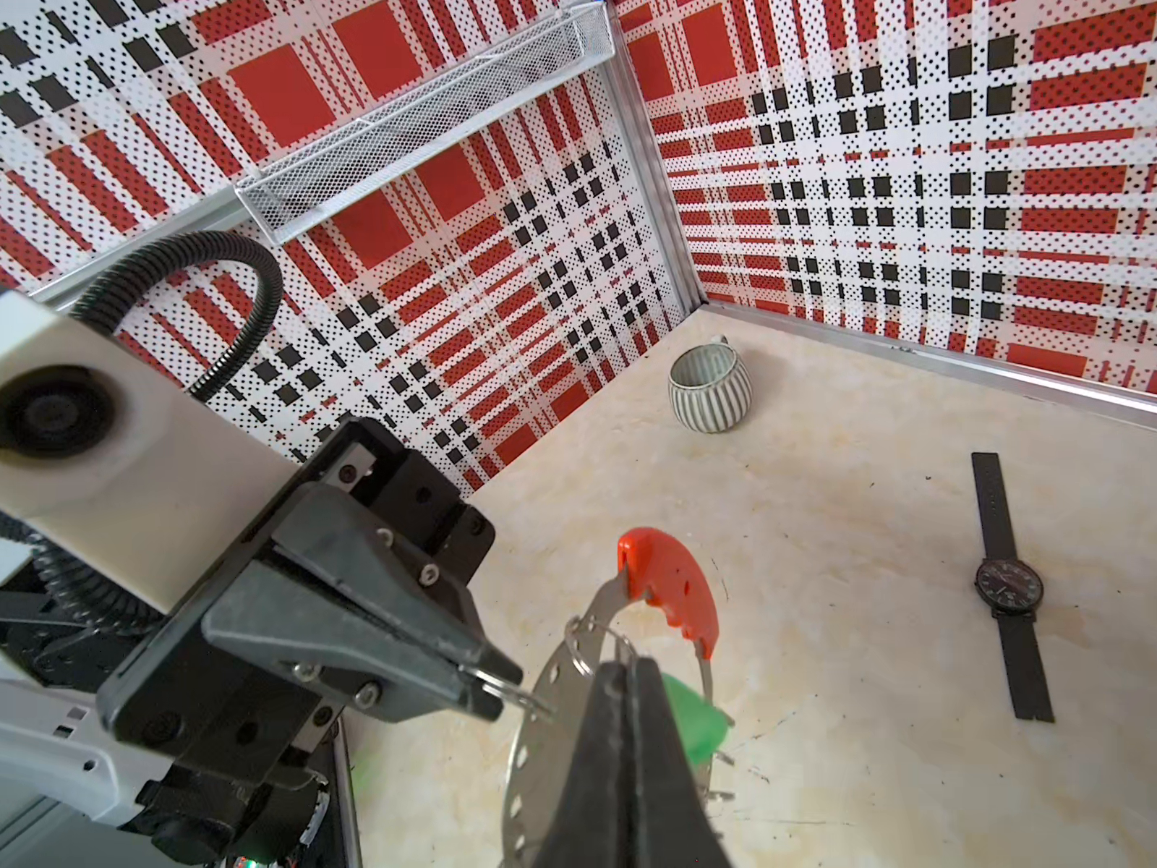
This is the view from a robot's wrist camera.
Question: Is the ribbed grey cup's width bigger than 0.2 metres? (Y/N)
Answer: N

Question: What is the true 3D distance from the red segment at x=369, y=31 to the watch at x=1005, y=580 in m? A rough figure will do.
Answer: approx. 0.80 metres

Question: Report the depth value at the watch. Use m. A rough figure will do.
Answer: approx. 0.37 metres

